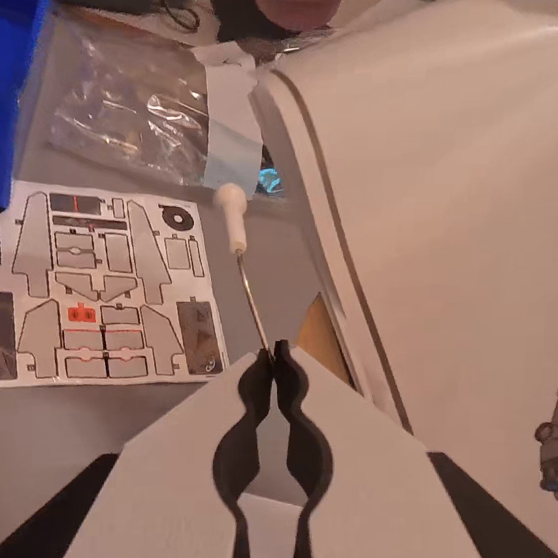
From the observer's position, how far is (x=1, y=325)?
0.305m

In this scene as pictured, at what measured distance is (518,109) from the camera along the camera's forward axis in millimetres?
167

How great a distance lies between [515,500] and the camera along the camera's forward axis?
114 millimetres

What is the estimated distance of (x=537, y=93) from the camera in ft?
0.550

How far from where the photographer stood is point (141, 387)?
1.046ft

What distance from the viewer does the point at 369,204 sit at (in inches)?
6.51
